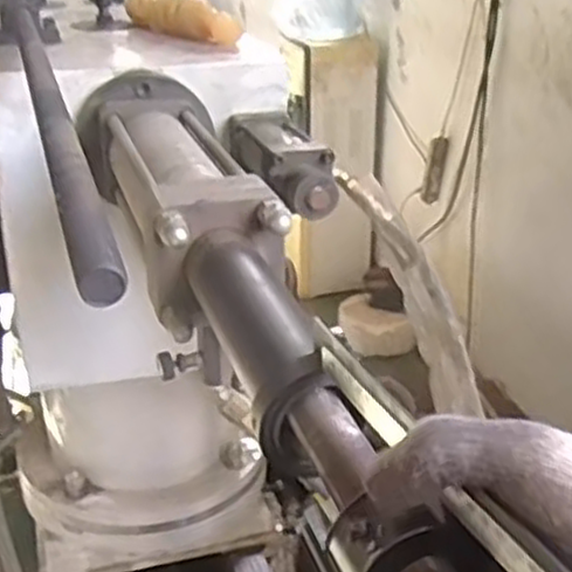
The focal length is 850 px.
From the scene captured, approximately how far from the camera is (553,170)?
7.266ft

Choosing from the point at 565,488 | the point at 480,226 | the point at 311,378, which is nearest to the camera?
the point at 565,488

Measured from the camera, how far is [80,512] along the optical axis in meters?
1.23

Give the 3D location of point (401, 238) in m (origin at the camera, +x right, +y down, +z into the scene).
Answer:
(0.128, -0.053, 0.935)

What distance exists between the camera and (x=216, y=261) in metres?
0.63

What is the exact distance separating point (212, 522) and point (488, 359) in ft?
4.88

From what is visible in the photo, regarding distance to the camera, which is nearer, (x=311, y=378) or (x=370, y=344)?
(x=311, y=378)

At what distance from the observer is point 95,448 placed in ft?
4.06

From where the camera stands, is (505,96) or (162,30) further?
(505,96)

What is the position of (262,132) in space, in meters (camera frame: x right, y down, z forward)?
(-0.027, -0.177, 0.992)

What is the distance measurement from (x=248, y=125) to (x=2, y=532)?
0.66m

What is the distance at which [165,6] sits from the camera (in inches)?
45.61

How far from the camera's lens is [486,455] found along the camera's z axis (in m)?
0.32

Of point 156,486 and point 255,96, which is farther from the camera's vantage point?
point 156,486

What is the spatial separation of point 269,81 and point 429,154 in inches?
73.76

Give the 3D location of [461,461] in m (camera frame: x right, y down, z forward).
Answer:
(0.068, 0.068, 0.324)

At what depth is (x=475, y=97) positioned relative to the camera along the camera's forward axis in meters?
2.55

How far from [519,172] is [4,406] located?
159.7cm

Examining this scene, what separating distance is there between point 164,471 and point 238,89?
1.904ft

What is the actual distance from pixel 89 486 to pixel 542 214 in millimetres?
1513

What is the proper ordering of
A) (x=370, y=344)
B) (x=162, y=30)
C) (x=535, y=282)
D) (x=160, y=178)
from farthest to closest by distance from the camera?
(x=370, y=344) > (x=535, y=282) > (x=162, y=30) > (x=160, y=178)

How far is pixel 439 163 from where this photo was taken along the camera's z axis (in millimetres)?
2787

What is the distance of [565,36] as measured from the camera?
2162 mm
